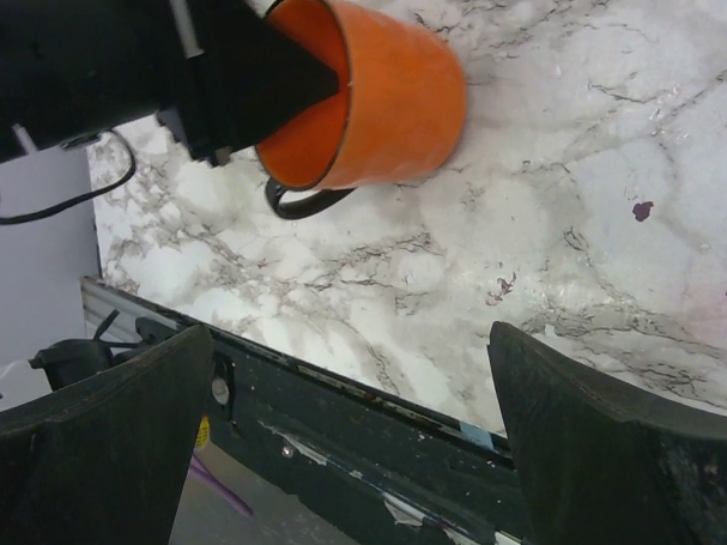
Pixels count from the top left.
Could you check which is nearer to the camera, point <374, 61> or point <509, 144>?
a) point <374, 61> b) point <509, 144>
a)
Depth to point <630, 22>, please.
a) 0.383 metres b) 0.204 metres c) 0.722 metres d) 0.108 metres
b)
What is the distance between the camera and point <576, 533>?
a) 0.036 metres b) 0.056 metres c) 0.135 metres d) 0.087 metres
d)
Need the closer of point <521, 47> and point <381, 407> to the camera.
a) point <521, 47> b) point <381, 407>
a)
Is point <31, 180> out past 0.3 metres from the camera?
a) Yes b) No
a)
